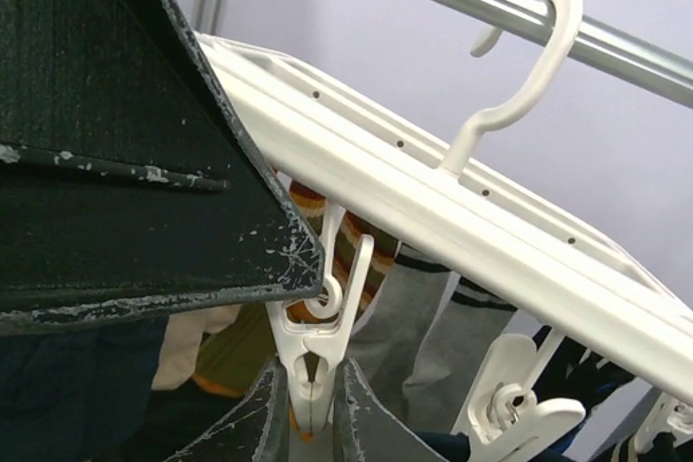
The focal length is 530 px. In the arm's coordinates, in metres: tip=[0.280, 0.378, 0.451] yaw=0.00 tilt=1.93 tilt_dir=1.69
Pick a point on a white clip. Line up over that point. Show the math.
White clip: at (302, 340)
Spot straight below the gripper: (315, 368)
Offset right in the image: about -0.007 m
Offset up in the image: about -0.006 m (as if seen from straight overhead; perspective puts the point's pixel above the landing spot)
Image right, in the arm's axes = (cos(yaw), sin(yaw)) = (cos(0.00), sin(0.00)) = (1.000, 0.000)
Image up, in the arm's axes = (-sin(yaw), cos(yaw)) = (0.000, 1.000)
Move = offset right * image right + offset up * image up = -0.007 * (1.000, 0.000) + (-0.006) * (0.000, 1.000) = (-0.007, -0.006) m
Goal = tip + move = (0.280, 0.378) + (-0.007, -0.006) = (0.273, 0.372) m
Length of the move = sqrt((-0.007)^2 + (-0.006)^2) = 0.009 m
Lined up before moving (within 0.02 m)? 0.009 < 0.02, so yes
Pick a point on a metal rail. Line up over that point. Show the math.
Metal rail: at (650, 63)
Spot straight below the gripper: (315, 368)
Offset right in the image: about 0.141 m
Offset up in the image: about 0.171 m
Image right, in the arm's axes = (cos(yaw), sin(yaw)) = (cos(0.00), sin(0.00)) = (1.000, 0.000)
Image up, in the arm's axes = (-sin(yaw), cos(yaw)) = (0.000, 1.000)
Move = offset right * image right + offset up * image up = 0.141 * (1.000, 0.000) + 0.171 * (0.000, 1.000) = (0.141, 0.171) m
Goal = tip + move = (0.280, 0.378) + (0.141, 0.171) = (0.421, 0.549) m
Length of the move = sqrt(0.141^2 + 0.171^2) = 0.222 m
Lined up before moving (within 0.02 m)? 0.222 >= 0.02, so no
